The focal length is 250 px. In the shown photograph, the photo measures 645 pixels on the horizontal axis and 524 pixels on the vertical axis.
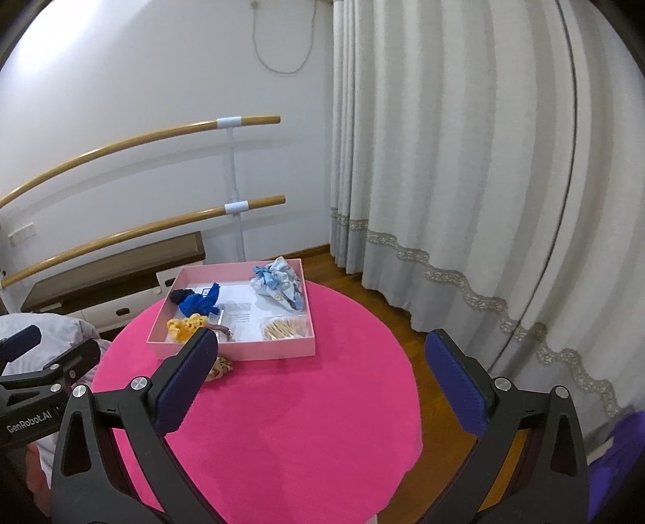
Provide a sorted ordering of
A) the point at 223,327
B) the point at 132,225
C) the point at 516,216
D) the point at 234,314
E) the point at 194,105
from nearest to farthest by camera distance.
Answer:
the point at 223,327, the point at 234,314, the point at 516,216, the point at 194,105, the point at 132,225

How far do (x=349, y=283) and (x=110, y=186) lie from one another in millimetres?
1838

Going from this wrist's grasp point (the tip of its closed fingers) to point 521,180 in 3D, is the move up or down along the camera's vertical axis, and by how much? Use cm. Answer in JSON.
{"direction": "up", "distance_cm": 33.4}

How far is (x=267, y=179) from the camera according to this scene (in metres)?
1.67

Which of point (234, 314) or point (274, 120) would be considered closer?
point (234, 314)

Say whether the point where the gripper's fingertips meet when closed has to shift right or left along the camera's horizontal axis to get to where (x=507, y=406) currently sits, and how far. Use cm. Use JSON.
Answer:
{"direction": "right", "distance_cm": 5.9}

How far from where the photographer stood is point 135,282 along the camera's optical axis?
4.363ft

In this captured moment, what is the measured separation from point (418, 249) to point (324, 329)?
0.99 meters

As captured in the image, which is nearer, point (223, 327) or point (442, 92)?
point (223, 327)

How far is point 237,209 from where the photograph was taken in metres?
1.38

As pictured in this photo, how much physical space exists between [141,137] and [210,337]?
143.8 centimetres

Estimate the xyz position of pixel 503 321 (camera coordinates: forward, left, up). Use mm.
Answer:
(820, -786, -237)

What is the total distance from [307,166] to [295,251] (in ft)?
2.33

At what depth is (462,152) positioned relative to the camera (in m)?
0.80

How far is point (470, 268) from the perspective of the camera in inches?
38.28

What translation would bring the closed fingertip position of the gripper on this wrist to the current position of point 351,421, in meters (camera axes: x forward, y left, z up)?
(0.161, -0.046, -0.177)

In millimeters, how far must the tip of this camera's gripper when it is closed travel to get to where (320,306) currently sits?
380

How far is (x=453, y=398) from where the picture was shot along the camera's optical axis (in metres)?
0.08

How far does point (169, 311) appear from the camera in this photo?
44.7cm

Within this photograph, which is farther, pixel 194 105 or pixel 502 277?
pixel 194 105

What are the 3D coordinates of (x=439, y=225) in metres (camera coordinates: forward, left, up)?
(1.044, -0.561, 0.179)

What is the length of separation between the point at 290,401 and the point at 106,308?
170.5 cm

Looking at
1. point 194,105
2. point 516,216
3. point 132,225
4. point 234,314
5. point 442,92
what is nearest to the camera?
point 234,314

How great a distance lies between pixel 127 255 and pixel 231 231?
2.704 feet

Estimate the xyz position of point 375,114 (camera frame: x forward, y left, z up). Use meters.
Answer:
(1.180, -0.323, 0.831)

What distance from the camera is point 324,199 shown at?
197.4 centimetres

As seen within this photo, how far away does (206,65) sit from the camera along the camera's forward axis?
3.500 feet
